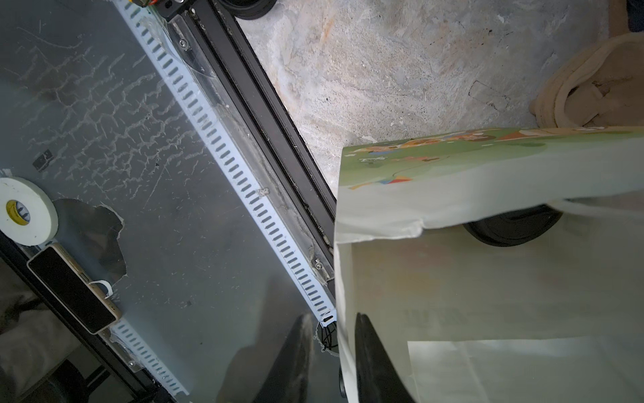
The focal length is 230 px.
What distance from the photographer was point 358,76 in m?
0.305

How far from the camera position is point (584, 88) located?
26.8 centimetres

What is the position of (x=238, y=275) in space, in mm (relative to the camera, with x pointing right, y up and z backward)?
(-154, -123, -390)

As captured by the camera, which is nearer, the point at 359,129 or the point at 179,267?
the point at 359,129

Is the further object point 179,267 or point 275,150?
point 179,267

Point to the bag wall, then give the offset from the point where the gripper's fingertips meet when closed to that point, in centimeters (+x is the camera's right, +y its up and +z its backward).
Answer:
(348, 279), offset (0.8, 1.9, -0.1)

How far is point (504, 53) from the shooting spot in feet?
0.949

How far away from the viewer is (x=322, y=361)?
0.411m

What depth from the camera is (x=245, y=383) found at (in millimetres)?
450

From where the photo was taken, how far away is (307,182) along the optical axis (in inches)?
13.48

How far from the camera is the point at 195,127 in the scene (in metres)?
0.330

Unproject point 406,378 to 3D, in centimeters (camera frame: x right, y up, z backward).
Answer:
(5.3, -11.3, -15.2)

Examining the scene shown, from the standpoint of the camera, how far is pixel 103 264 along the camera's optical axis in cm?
40.0

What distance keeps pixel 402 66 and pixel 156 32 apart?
0.332 metres

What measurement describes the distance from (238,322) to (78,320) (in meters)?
0.305

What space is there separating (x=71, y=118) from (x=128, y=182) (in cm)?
11.2

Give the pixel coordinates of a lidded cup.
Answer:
[512,227]

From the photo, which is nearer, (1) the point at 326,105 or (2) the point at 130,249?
(1) the point at 326,105

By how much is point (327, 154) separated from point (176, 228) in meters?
0.276
